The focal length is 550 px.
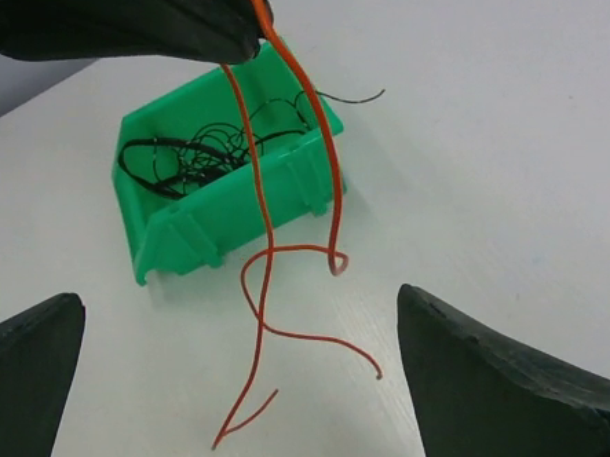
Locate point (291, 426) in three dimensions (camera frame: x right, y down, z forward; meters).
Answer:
(-0.009, 0.123, 0.337)

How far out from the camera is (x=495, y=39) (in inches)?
18.59

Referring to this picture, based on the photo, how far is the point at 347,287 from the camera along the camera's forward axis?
0.380 metres

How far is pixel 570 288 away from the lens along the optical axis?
341 mm

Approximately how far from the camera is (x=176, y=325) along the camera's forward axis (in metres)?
0.399

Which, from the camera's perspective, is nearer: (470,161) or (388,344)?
(388,344)

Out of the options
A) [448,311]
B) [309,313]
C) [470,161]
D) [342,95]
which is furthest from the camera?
[342,95]

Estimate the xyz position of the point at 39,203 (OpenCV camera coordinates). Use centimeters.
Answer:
(-26.4, -2.5, 51.9)

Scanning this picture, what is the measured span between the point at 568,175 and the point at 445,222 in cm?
8.7

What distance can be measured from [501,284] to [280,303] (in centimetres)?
14.6

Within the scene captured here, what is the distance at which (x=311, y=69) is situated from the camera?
0.515 m

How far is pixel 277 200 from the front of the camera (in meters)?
0.393

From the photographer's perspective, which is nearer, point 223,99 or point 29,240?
point 223,99

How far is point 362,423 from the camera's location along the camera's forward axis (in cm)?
32.7

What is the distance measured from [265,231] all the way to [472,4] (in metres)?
0.286

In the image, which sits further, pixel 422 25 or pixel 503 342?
pixel 422 25

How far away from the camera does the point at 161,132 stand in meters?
0.436

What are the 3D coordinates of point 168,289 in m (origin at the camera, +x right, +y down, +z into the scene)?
(-0.107, 0.048, 0.419)

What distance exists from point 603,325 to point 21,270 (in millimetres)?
456

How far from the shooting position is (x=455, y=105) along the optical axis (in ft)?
1.456

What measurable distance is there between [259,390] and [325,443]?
5.6 centimetres

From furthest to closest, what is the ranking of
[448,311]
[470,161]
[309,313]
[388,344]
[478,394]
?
1. [470,161]
2. [309,313]
3. [388,344]
4. [448,311]
5. [478,394]

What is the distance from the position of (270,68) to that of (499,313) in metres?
0.246
